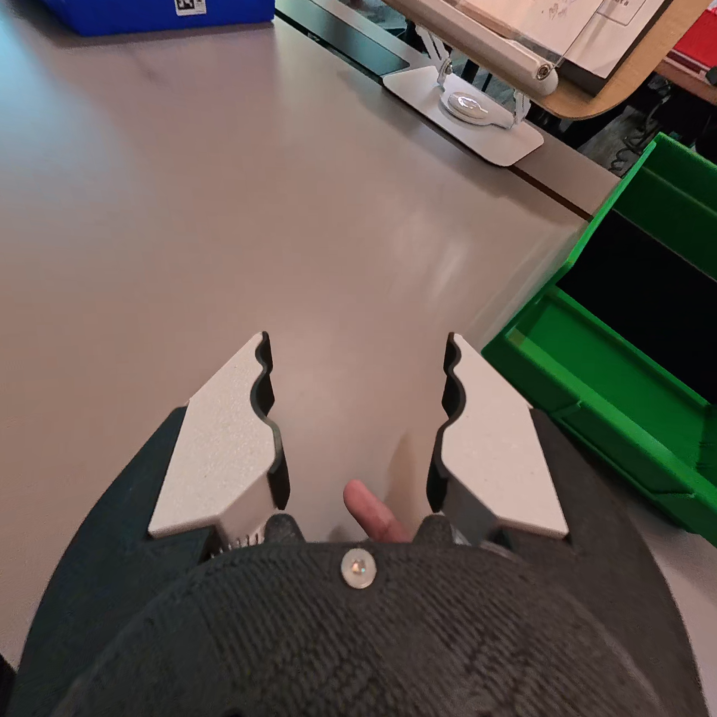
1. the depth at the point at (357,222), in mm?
about 288 mm
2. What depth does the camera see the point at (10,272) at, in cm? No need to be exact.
about 19 cm
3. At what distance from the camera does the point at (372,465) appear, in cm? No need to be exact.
about 19 cm
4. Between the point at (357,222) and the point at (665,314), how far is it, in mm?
about 276 mm
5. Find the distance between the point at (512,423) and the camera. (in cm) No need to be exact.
about 8 cm
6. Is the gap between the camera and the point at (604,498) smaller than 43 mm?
no
